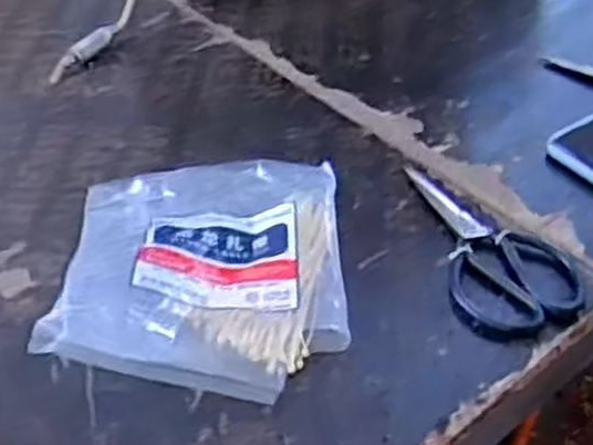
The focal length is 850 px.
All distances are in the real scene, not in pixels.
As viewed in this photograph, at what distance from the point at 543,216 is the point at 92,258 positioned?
35.2cm

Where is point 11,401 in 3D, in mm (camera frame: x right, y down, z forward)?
(-190, 120, 584)

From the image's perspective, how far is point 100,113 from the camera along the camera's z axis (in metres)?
0.832

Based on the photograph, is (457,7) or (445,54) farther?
(457,7)

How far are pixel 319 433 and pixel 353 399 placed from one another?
3.5cm

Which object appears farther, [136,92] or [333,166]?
[136,92]

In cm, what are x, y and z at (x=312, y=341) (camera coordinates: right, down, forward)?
(1.1, 8.3, 59.4)

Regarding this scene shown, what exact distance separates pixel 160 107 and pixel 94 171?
4.19 inches

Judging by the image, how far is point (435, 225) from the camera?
682 mm

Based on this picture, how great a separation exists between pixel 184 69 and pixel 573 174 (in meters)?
0.403

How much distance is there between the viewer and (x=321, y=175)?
0.723m

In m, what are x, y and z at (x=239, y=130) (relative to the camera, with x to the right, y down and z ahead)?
(-0.052, -0.085, 0.797)

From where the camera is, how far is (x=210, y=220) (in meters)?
0.671

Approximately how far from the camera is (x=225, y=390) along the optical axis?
1.875 ft

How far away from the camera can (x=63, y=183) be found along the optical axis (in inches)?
29.64

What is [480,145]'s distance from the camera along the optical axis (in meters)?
0.756

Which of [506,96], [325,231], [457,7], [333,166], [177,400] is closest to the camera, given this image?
[177,400]

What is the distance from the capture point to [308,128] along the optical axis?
0.794 metres

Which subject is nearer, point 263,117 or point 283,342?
point 283,342

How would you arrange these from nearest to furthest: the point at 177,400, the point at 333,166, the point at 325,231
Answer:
the point at 177,400 < the point at 325,231 < the point at 333,166

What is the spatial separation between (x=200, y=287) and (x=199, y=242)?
51 millimetres

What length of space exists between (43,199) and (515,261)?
0.395 meters

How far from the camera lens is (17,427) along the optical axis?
0.568 metres
